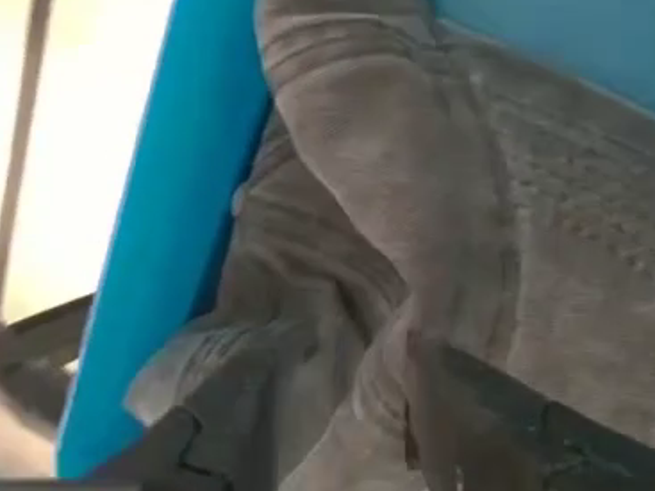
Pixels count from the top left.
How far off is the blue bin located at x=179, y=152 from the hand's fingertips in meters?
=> ~0.075 meters.
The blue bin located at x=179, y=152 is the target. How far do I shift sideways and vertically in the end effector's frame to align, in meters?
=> 0.038 meters to the left and 0.026 meters up.
